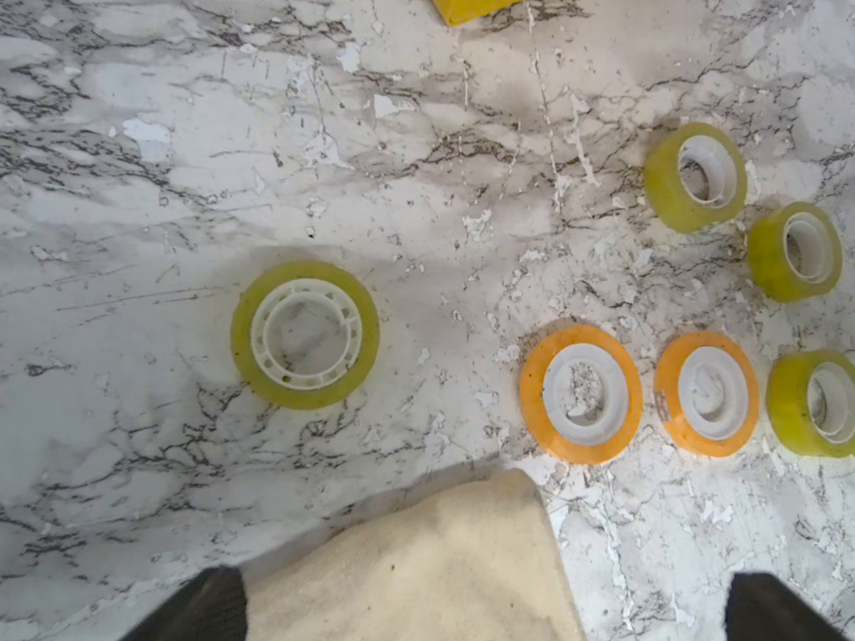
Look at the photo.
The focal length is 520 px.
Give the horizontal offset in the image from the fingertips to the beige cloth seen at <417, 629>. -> Left 2.3 cm
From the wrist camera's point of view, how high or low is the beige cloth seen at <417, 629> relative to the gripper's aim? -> Down 8.8 cm
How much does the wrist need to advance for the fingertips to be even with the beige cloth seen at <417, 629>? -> 5.0 cm
